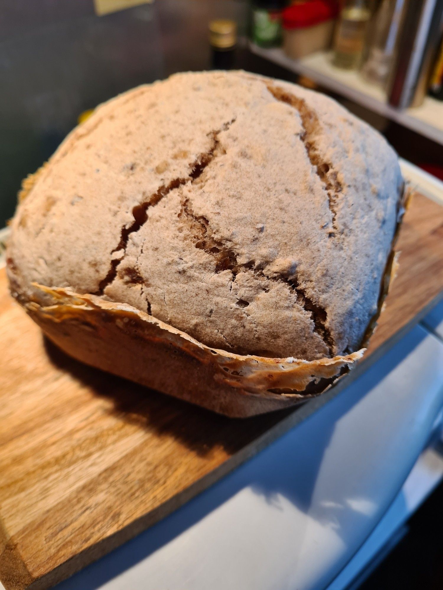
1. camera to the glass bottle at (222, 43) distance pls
Approximately 63.6 cm.
